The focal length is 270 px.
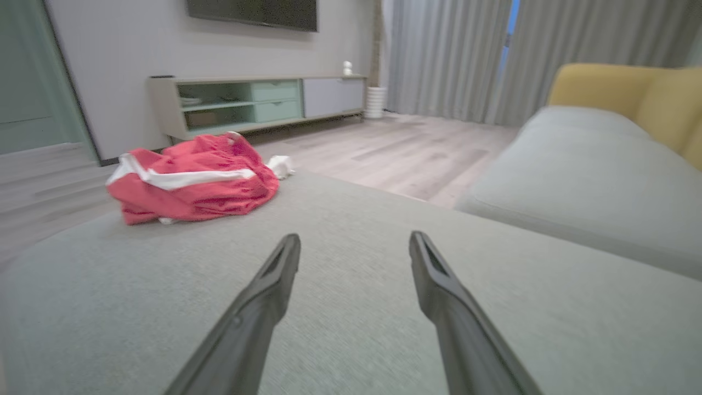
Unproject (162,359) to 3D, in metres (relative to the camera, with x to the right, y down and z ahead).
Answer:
(-0.146, 0.108, 0.205)

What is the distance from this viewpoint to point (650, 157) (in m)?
0.761

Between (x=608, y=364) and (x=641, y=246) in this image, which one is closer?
(x=608, y=364)

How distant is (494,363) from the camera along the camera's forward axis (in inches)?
2.37

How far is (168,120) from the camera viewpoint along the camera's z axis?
1.780 metres

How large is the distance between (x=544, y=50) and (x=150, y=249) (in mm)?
3761

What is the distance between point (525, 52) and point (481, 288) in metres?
3.635

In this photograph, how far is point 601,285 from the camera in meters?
0.261

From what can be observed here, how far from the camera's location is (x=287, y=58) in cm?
251.6

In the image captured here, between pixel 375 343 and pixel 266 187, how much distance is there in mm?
298

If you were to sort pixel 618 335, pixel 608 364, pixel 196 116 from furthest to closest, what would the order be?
pixel 196 116 > pixel 618 335 > pixel 608 364

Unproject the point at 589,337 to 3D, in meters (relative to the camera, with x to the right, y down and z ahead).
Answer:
(0.187, 0.093, 0.204)

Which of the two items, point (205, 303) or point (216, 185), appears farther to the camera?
point (216, 185)

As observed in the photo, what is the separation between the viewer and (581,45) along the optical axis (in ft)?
8.310

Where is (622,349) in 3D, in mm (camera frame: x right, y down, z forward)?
(206, 99, 195)

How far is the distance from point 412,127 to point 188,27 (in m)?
2.164

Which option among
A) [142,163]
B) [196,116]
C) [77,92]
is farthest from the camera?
[196,116]

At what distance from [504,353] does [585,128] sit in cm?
152.4

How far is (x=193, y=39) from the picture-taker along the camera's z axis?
1895 mm

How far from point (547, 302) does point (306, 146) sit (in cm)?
214.5

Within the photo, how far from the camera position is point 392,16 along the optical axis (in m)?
3.467

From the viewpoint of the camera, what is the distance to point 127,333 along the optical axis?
8.93 inches

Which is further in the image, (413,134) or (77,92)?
(413,134)
